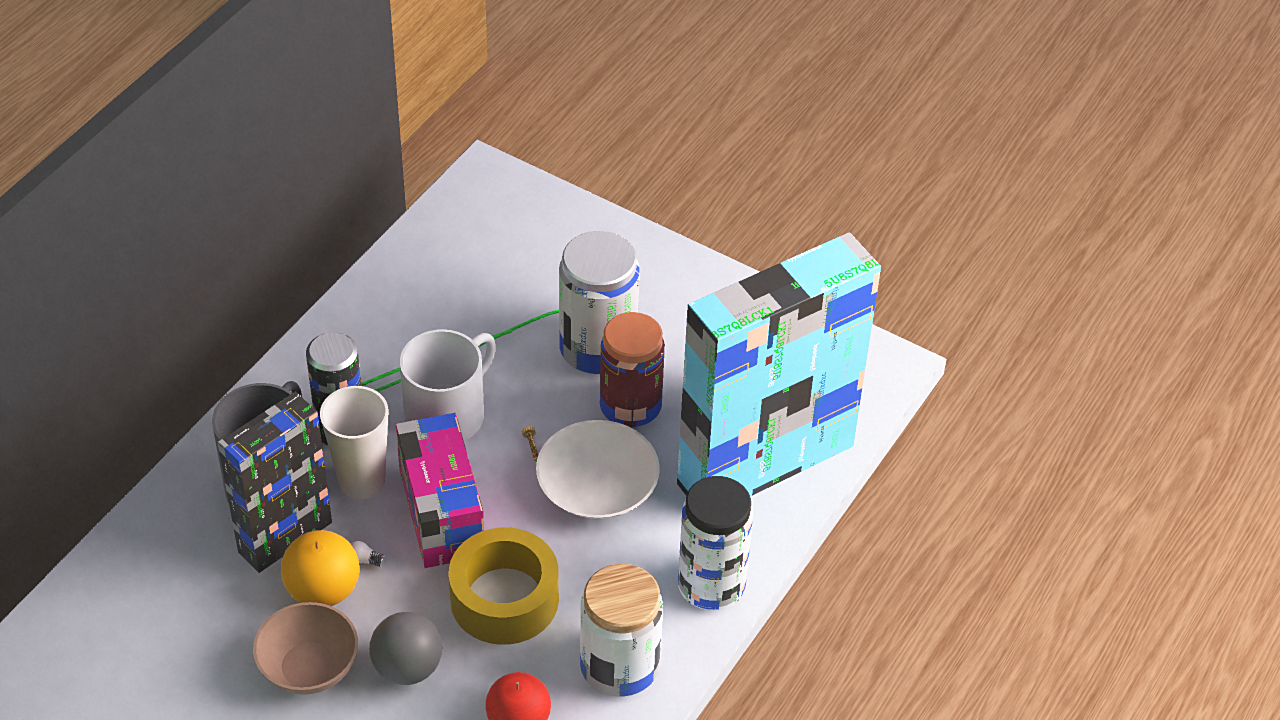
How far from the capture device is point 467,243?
2.62 meters

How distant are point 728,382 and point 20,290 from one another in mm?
715

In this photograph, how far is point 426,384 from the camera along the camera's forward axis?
97.34 inches

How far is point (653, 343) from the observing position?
237.2 centimetres

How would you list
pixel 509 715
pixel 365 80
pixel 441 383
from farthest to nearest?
pixel 365 80 → pixel 441 383 → pixel 509 715

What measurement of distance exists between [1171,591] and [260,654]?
1.53m

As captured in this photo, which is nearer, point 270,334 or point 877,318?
point 270,334

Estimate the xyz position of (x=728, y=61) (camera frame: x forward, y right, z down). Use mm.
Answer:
(3959, 154, -519)

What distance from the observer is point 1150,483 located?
337.5cm

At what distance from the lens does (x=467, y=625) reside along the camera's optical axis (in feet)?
7.43

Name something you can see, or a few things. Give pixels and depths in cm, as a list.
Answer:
- box [275,480]: 223.9 cm
- bowl [305,647]: 225.5 cm

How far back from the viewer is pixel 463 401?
2.39m

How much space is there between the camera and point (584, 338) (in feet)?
8.05

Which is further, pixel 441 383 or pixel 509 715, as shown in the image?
pixel 441 383

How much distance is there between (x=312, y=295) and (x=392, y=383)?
1.244ft

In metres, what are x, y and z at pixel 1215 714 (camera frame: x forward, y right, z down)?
(3.116, 0.788, 0.485)

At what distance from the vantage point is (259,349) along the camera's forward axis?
2760 mm

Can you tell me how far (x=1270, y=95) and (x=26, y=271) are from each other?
240.7 cm
